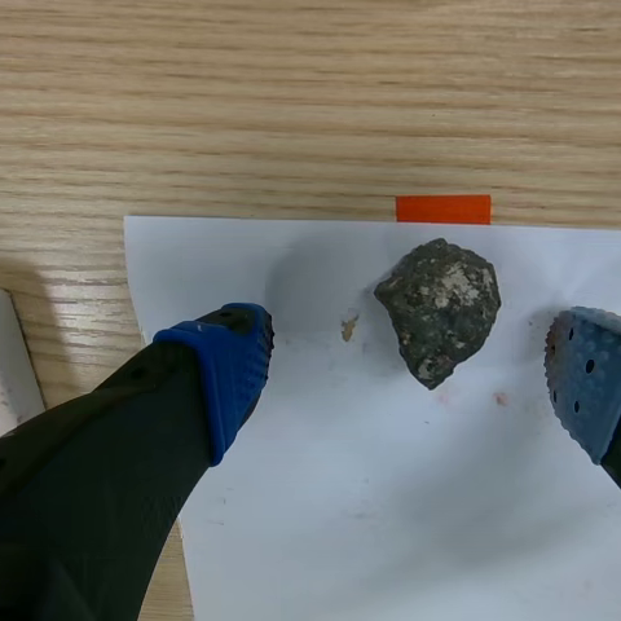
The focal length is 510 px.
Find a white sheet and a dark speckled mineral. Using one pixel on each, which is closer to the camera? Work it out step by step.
White sheet: at (371, 497), depth ≈ 14.7 cm
Dark speckled mineral: at (439, 296), depth ≈ 10.3 cm
Compare the depths: 10.3 < 14.7
Answer: dark speckled mineral
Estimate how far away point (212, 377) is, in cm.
9.8
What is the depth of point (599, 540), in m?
0.15
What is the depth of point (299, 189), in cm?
11.1
